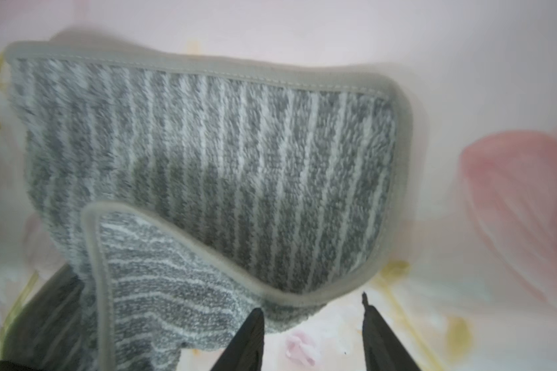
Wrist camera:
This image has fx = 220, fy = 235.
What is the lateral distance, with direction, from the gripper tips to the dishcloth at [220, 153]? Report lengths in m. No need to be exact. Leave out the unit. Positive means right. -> -0.05
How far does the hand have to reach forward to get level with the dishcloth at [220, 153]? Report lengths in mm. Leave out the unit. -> 58
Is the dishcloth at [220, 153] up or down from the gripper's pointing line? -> up
